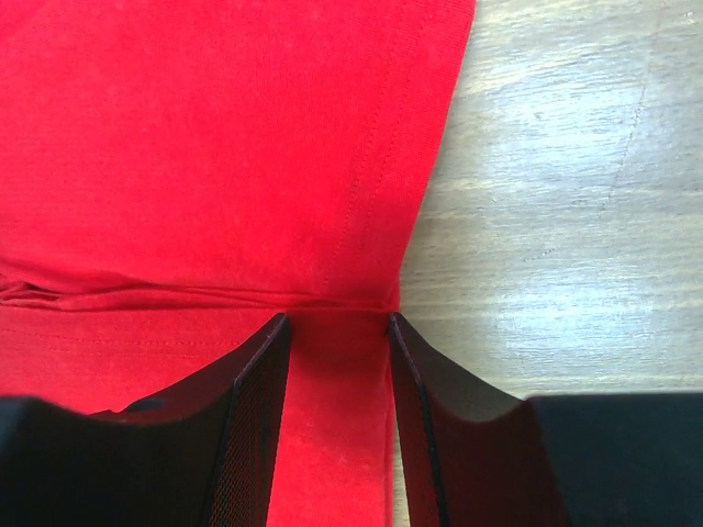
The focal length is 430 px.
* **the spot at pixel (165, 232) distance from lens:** 0.156 m.
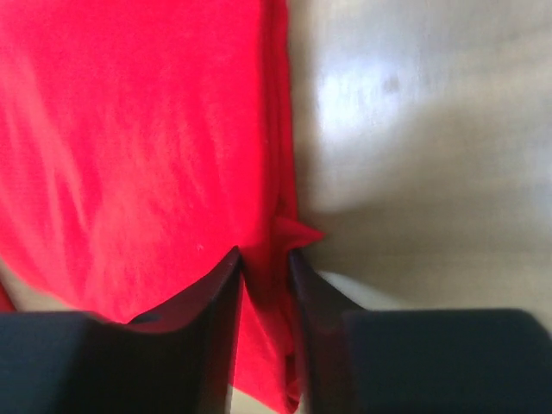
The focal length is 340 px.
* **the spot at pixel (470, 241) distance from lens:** 0.110 m.
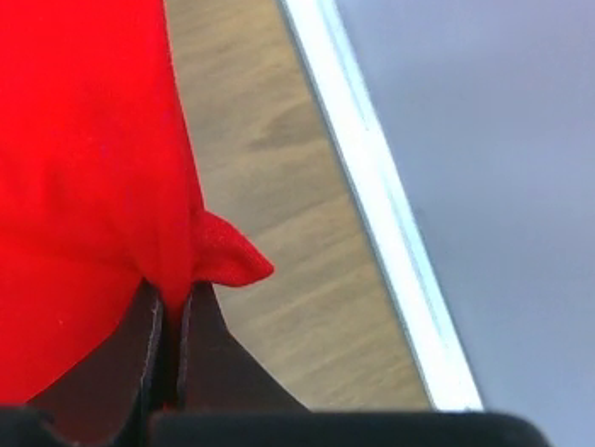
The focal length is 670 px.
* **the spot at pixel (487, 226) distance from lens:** 0.197 m.
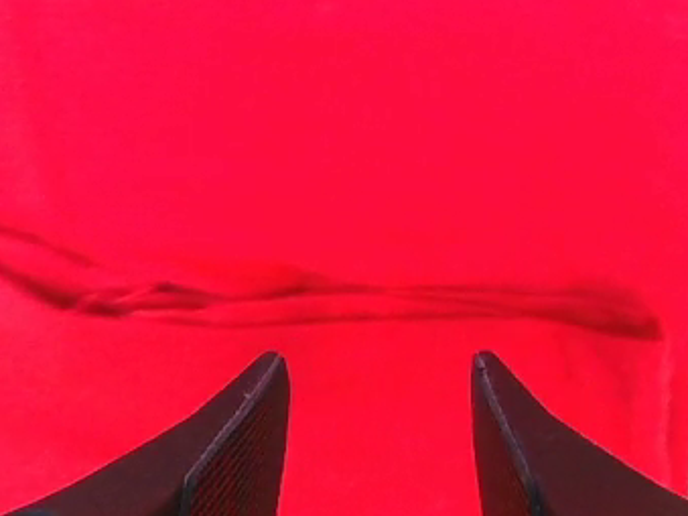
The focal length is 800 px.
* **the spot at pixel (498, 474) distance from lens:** 0.106 m.
